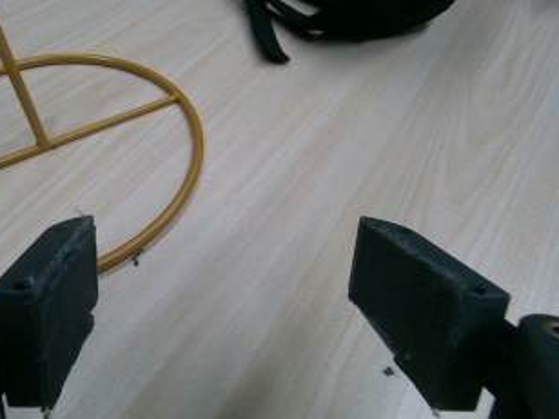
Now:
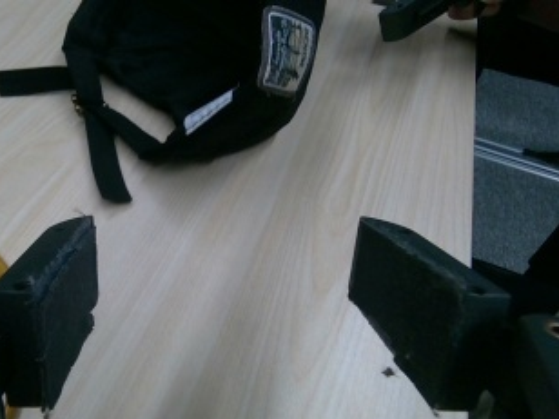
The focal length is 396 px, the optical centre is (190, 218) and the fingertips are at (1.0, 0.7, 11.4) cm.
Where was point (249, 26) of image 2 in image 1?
out of view
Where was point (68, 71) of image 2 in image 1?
out of view
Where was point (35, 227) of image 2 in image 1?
[202, 73]
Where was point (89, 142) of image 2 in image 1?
[250, 16]
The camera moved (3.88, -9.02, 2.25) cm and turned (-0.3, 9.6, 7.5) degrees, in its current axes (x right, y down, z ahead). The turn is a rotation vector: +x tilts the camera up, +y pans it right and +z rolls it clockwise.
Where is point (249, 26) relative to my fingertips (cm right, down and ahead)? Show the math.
Same point in image 1: out of view, so can't triangulate
Depth ≈ 30.6 cm
Right of the camera ≈ 4.6 cm
Down from the camera ≈ -15.0 cm
From the fingertips = (right, down, depth) - fingertips = (4.6, -15.0, 30.6) - (1.0, 0.7, 11.4) = (3.6, -15.7, 19.2) cm
Between the fingers? no
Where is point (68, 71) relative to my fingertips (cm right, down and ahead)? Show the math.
Same point in image 1: out of view, so can't triangulate
Depth ≈ 27.2 cm
Right of the camera ≈ -8.5 cm
Down from the camera ≈ -10.2 cm
From the fingertips = (right, down, depth) - fingertips = (-8.5, -10.2, 27.2) - (1.0, 0.7, 11.4) = (-9.5, -10.9, 15.8) cm
Between the fingers? no
